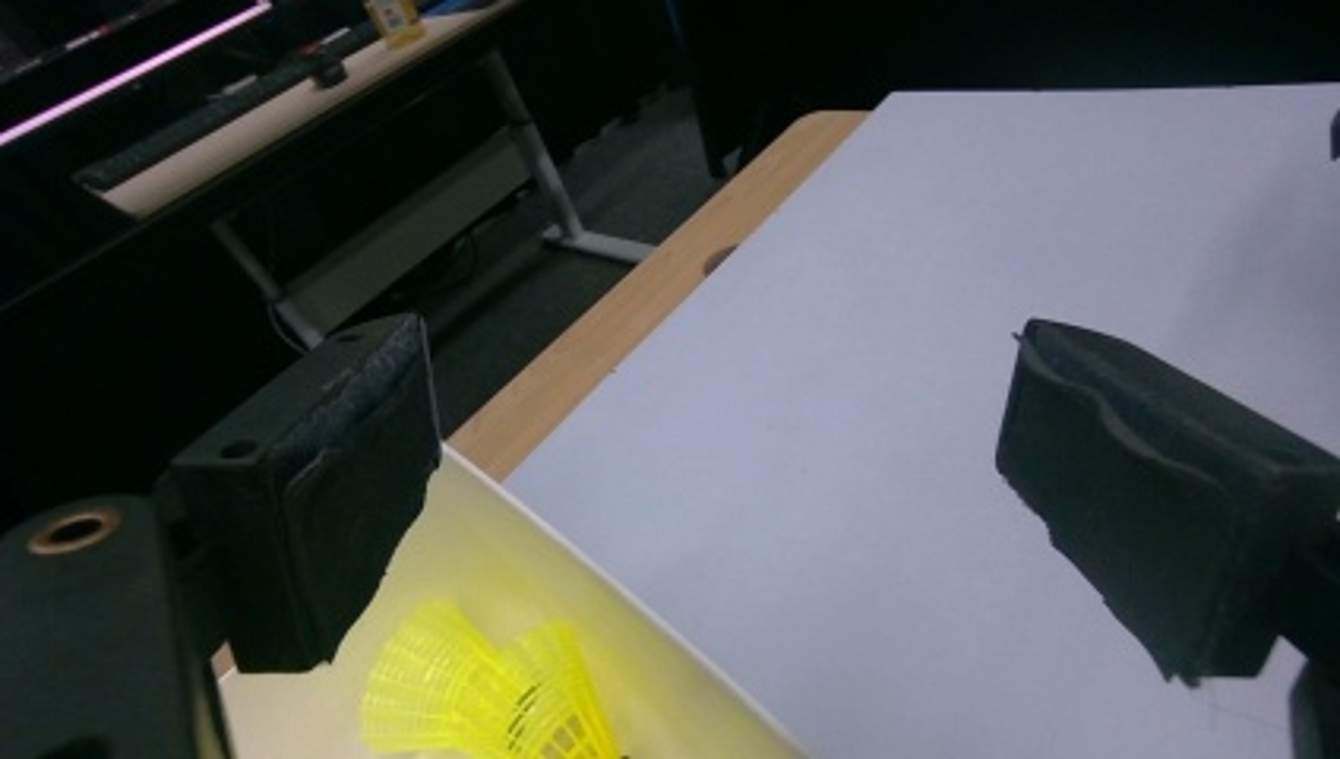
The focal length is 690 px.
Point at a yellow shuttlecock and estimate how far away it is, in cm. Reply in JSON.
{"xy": [475, 700], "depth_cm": 27.5}
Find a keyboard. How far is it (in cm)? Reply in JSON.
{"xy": [235, 102], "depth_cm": 123.8}
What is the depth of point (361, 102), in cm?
101.7
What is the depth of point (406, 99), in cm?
106.8
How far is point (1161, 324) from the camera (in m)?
0.35
